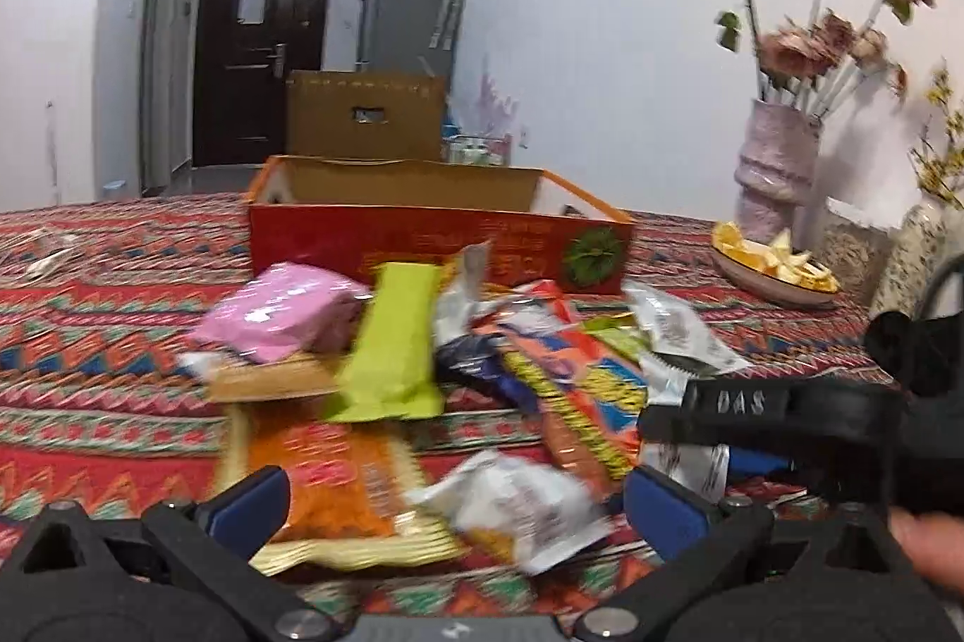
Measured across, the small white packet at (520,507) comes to 1.6 inches.
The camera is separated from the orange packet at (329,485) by 8.2 inches.
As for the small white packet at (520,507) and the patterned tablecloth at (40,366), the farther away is the patterned tablecloth.
